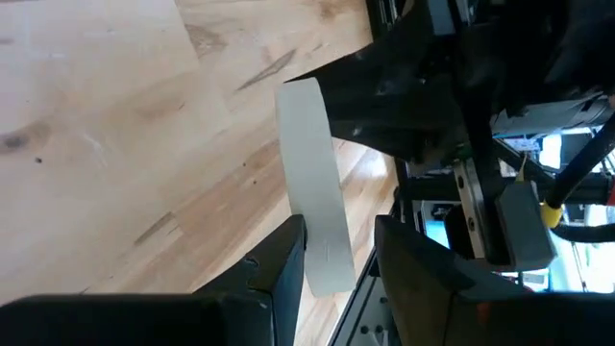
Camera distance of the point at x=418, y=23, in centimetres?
Approximately 14.6 cm.
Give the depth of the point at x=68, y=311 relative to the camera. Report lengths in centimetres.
I'd say 3.5 cm.
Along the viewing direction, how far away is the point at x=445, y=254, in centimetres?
Somewhere near 7.3 cm.
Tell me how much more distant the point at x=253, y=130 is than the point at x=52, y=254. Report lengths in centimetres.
The gap is 11.4 cm.
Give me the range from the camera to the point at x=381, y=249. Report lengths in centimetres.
Looks like 9.5 cm.
